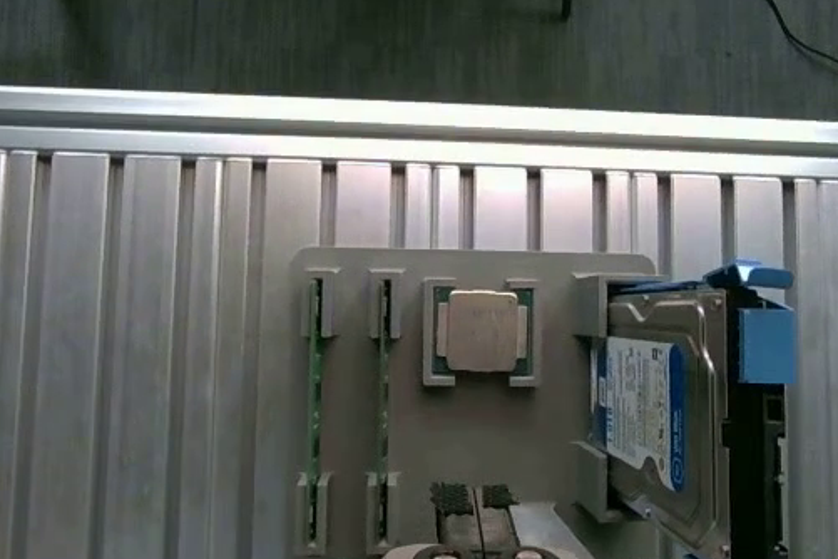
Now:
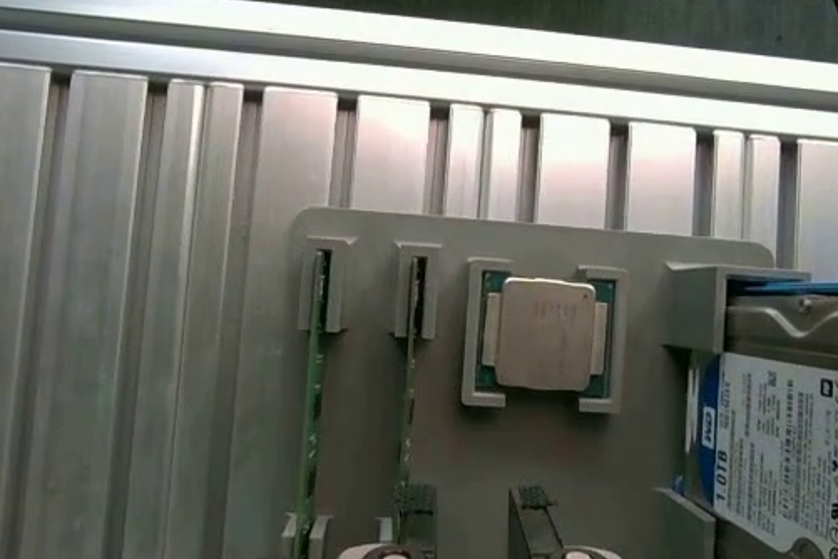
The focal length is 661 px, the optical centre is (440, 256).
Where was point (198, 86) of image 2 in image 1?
[218, 161]
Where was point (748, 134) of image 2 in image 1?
[632, 173]
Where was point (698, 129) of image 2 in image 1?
[594, 171]
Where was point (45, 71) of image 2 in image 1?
[105, 156]
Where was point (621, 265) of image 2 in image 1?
[536, 277]
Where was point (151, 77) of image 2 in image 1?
[183, 157]
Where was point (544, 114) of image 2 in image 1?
[477, 167]
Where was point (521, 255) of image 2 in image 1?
[462, 273]
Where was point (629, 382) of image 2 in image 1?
[547, 363]
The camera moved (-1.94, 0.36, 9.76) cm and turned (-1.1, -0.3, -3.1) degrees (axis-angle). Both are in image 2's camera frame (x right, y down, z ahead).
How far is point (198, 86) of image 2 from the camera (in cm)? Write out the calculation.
In image 1: (218, 161)
Lens distortion: small
Corrected for the turn = (218, 161) rotated by (1.1, 0.3, 3.1) degrees = (227, 136)
Shift in y = 136 − 86 = 50 px
Pixels from centre = 136 − 256 = -120 px
Depth = (focal length × move down − pixels from centre × move ahead) / shift = (661 × 0.36 − (-120) × 9.76) / 50 = (237.96 − (-1171.2)) / 50 = 1409.16 / 50 = 28.2 cm
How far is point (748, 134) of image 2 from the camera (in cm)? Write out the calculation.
In image 1: (632, 173)
Lens distortion: small
Corrected for the turn = (632, 173) rotated by (1.1, 0.3, 3.1) degrees = (641, 171)
Shift in x = 641 − 748 = -107 px
Pixels from centre = 641 − 440 = 201 px
Depth = (focal length × move right − pixels from centre × move ahead) / shift = (661 × (-1.94) − 201 × 9.76) / (-107) = (-1282.34 − 1961.76) / (-107) = -3244.1 / (-107) = 30.3 cm
